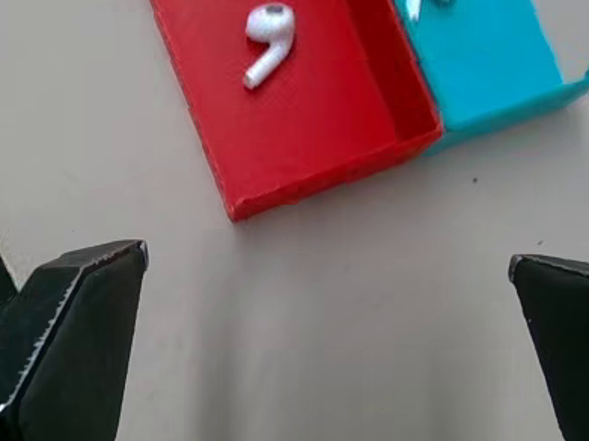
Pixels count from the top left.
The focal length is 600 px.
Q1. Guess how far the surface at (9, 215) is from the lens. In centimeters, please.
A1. Estimated at 19.1 centimeters.

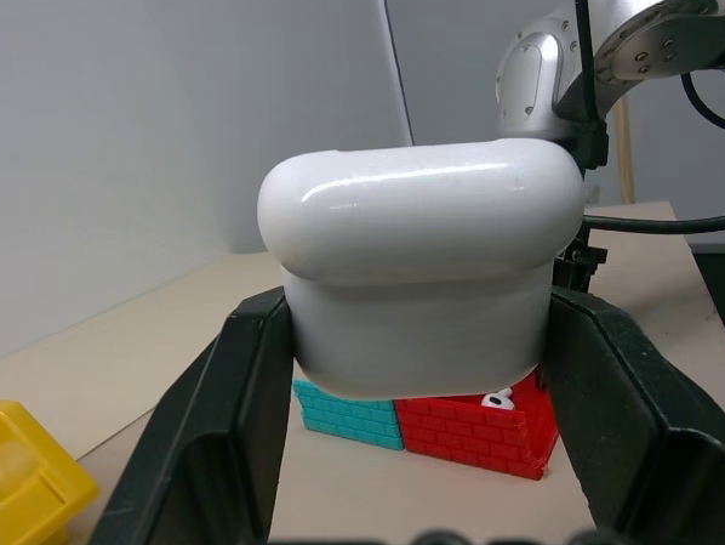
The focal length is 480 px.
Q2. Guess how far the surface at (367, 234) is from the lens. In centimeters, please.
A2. Estimated at 7.2 centimeters.

